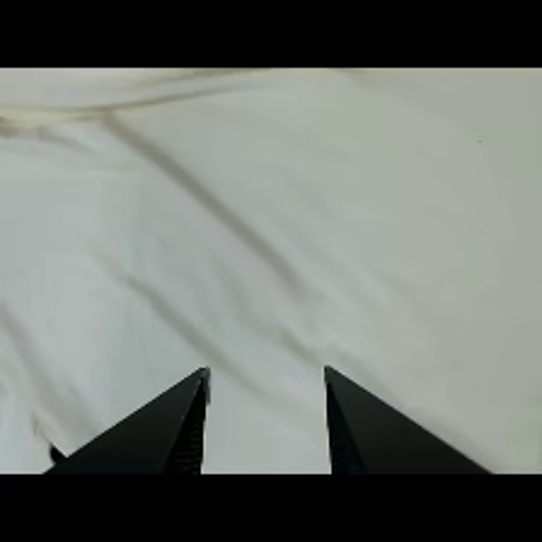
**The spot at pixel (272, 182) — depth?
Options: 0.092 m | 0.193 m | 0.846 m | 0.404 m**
0.404 m

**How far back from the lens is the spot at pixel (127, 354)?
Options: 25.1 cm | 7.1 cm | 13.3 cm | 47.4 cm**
47.4 cm

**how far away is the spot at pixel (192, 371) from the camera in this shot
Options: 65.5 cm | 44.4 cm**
44.4 cm

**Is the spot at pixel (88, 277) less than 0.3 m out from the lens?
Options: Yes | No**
No

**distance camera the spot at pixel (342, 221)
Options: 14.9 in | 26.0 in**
14.9 in

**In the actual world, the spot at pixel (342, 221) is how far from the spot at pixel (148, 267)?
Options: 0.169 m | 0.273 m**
0.169 m

